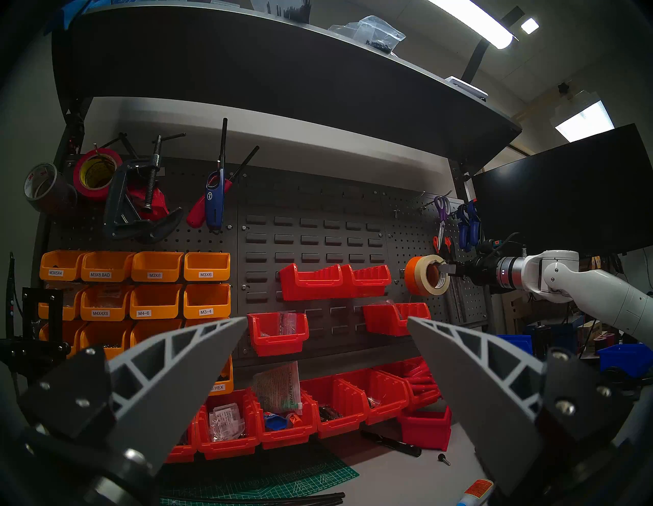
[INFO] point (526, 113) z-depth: 1033 millimeters.
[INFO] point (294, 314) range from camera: 499 millimeters.
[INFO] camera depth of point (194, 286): 526 millimeters.
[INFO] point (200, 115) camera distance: 766 millimeters.
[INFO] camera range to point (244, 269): 609 millimeters.
